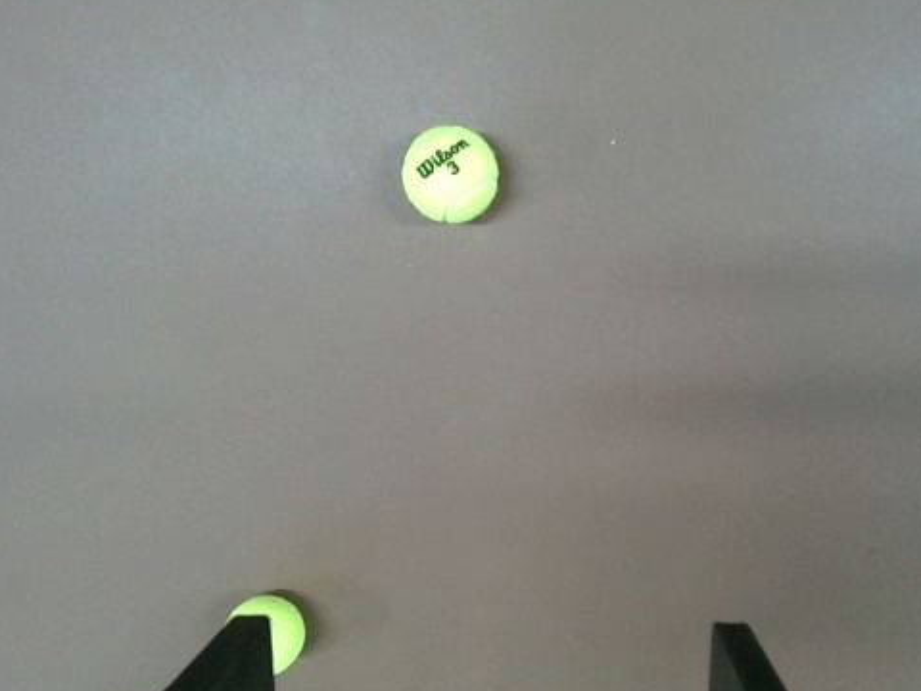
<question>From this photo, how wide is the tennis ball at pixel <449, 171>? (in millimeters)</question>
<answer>67</answer>
